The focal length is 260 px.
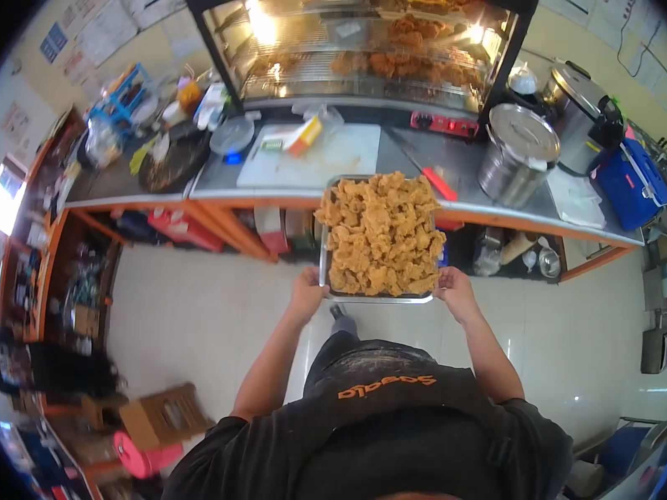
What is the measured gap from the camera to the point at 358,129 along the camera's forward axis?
0.788m

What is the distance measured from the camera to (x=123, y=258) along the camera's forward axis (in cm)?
184.0

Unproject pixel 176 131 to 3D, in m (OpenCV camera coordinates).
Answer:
(-0.689, -0.514, 0.878)

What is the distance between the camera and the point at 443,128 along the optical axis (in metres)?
0.729

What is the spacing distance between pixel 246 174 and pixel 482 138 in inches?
33.04

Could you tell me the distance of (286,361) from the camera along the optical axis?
429 millimetres

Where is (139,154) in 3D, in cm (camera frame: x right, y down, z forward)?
(-96.0, -46.9, 93.0)

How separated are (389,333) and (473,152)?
1043 mm

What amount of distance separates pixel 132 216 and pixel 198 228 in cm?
85.0

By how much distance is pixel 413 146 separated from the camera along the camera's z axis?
2.546ft

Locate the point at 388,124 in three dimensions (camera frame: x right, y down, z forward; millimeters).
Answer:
(182, -433, 792)

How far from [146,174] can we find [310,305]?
942mm

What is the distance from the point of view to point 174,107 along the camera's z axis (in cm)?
88.6

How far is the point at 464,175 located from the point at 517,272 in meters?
0.968

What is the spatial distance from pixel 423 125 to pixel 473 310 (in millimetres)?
606

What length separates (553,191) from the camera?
0.652 metres

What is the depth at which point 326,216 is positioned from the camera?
0.553 meters

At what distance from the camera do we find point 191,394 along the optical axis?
4.423ft
